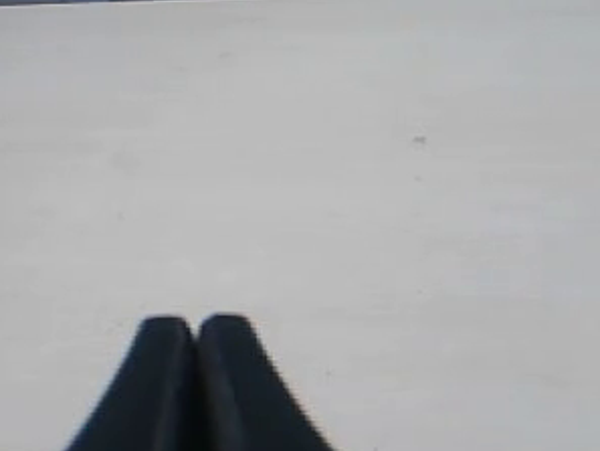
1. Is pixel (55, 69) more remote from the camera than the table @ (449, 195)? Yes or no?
Yes
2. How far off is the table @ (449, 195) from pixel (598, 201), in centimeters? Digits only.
6.7
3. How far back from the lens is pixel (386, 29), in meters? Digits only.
0.658
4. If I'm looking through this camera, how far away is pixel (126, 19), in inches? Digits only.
28.1
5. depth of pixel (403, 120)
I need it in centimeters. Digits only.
56.2
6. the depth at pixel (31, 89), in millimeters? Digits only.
630
